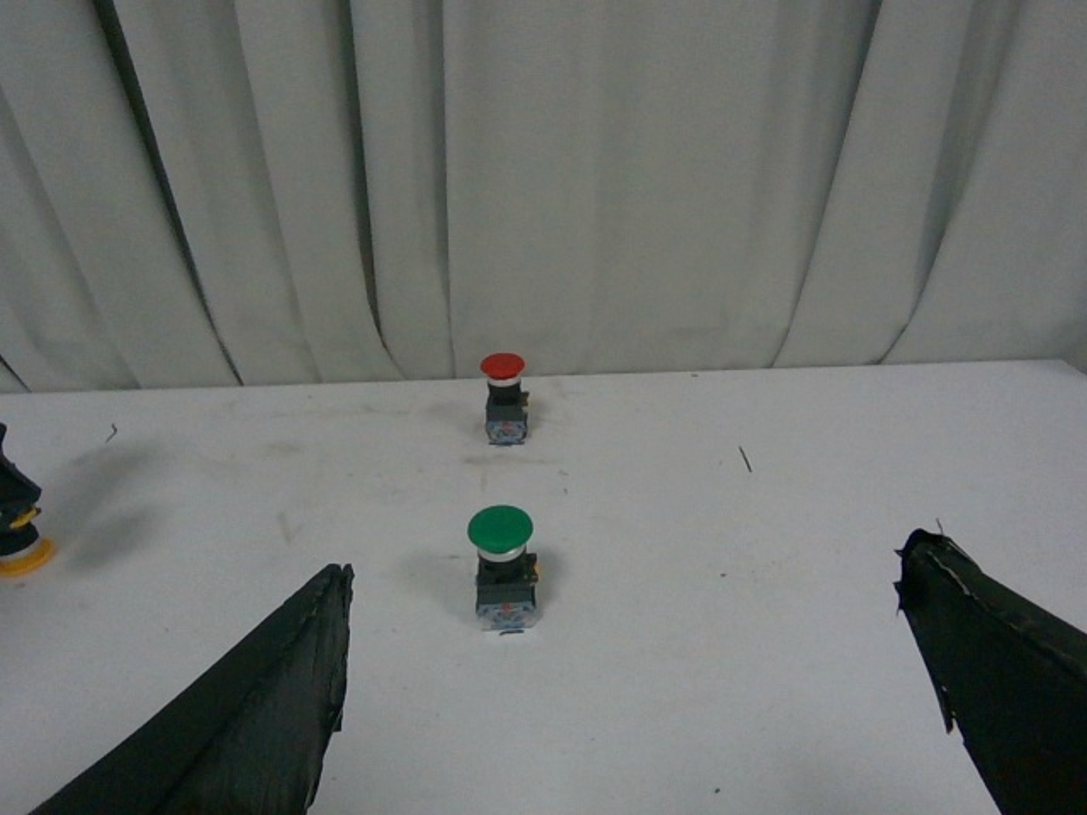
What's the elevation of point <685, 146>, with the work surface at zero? It's 23.1 cm up.
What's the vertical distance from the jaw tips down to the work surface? I'd estimate 26.3 cm.
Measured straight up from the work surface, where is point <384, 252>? It's 14.7 cm up.
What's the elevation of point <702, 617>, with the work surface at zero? It's 0.0 cm up.
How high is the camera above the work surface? The camera is at 33.5 cm.
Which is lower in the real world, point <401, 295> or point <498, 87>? Point <401, 295> is lower.
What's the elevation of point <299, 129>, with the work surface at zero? It's 25.6 cm up.
